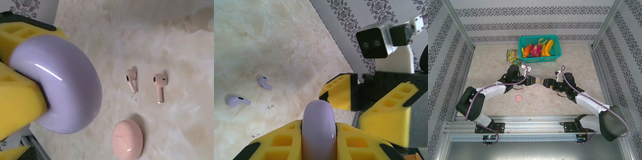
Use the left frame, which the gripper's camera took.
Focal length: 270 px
Checking the spot at pixel <161, 86> against the lilac case at <54, 84>, the farther from the camera turns out to be the spot at pixel <161, 86>.
The depth of the closed pink case at <128, 139> is 30.9 cm.
The scene depth at the spot at pixel <198, 87> is 25.2 cm.
Measured from the camera, the spot at pixel <3, 154> is 9.0 cm away.
In terms of distance to the camera, between the spot at pixel <44, 99> and the spot at pixel <166, 87> the larger belongs to the spot at pixel <166, 87>.
Measured from the camera, the closer of the spot at pixel <20, 24> and the spot at pixel <54, 92> is the spot at pixel <54, 92>.
